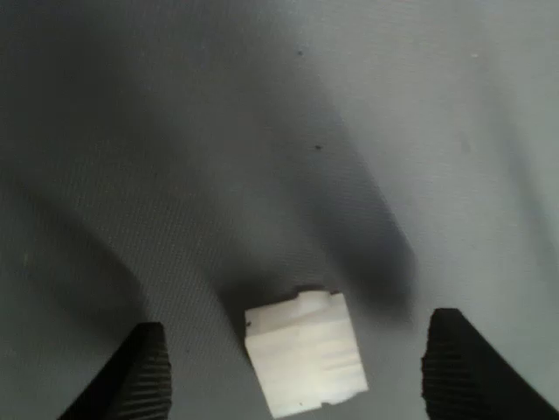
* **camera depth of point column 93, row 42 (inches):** 3.8
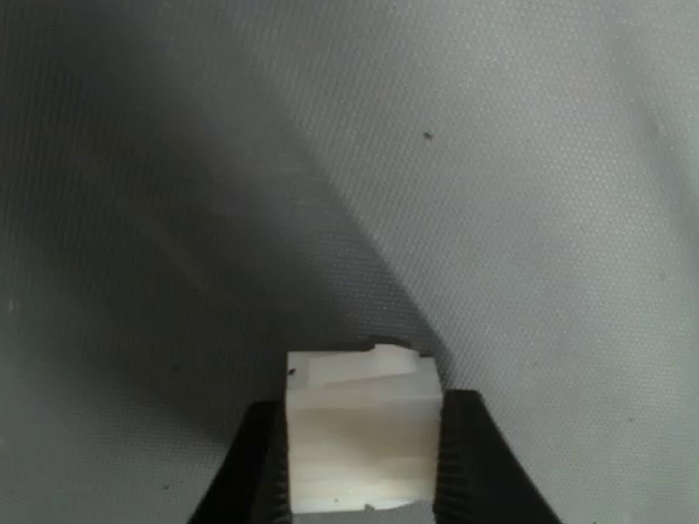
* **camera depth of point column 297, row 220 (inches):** 4.1
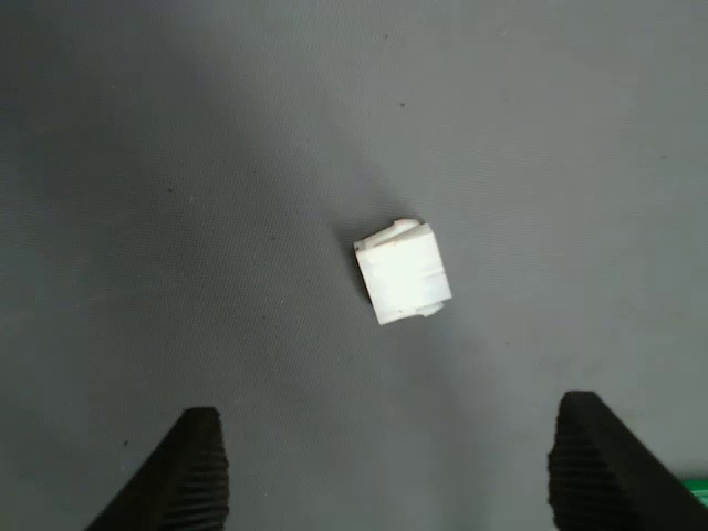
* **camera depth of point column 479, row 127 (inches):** 7.4
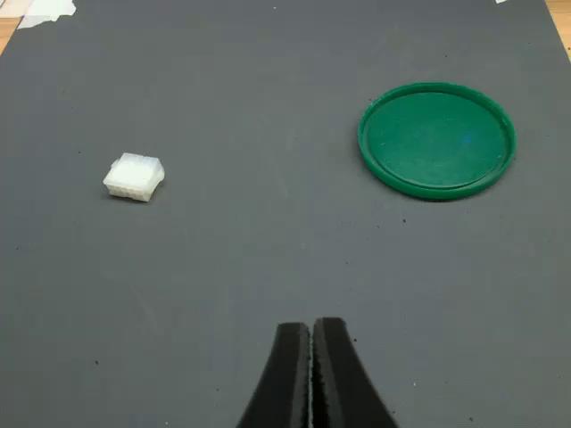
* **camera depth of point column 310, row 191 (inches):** 11.7
